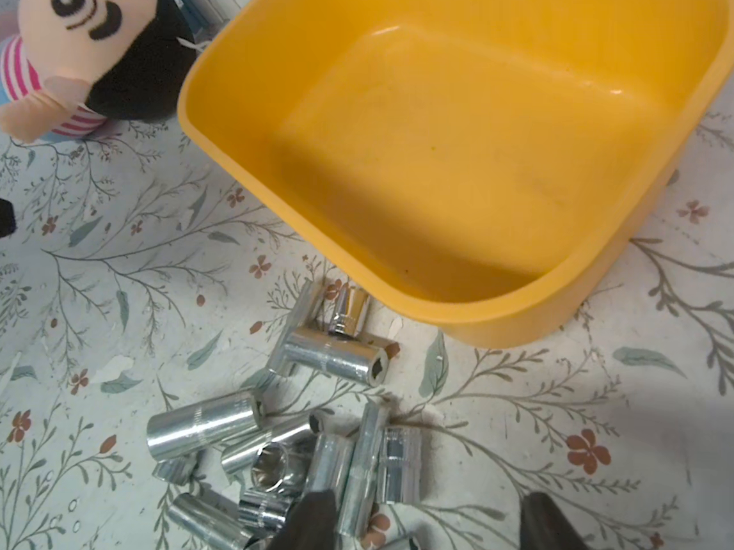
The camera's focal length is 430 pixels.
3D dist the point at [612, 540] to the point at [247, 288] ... 21 centimetres
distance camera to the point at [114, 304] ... 31 centimetres
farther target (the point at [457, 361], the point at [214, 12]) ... The point at [214, 12]
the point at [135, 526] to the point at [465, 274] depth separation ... 3 centimetres
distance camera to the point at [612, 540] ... 14 centimetres
